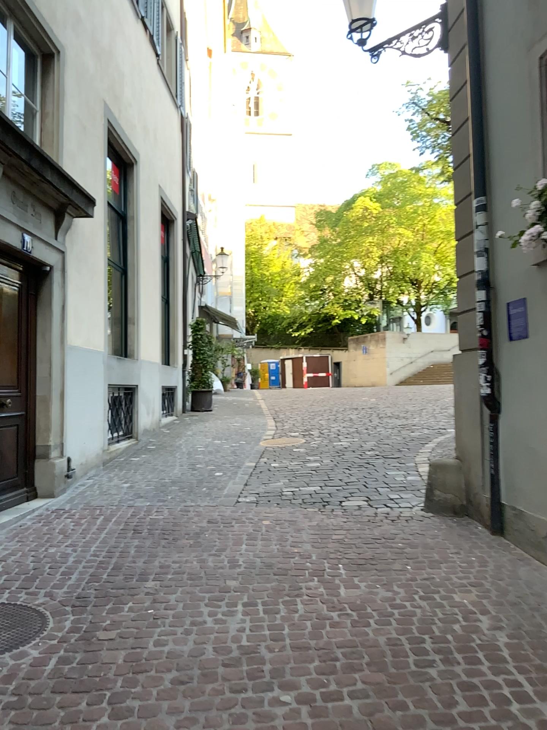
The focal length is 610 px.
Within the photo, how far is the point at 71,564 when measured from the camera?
4109mm

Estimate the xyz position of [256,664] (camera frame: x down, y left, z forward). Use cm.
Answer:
(141, 7, 278)

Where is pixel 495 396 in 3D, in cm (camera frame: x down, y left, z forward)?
(30, -172, 468)

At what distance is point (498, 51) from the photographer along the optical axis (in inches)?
169

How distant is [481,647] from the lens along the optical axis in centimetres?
287

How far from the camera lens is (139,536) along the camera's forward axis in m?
4.68

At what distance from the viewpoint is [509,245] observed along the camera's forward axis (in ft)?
14.4

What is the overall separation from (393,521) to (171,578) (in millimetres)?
2006

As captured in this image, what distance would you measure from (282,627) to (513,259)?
2961 mm

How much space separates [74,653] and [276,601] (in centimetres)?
111

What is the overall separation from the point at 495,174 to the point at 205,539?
349 centimetres

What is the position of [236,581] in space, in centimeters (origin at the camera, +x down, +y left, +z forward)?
(139, 22, 376)

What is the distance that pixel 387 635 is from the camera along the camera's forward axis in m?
3.01

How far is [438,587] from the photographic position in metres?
3.60

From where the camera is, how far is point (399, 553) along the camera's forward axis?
4.21 meters

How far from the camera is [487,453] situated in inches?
187
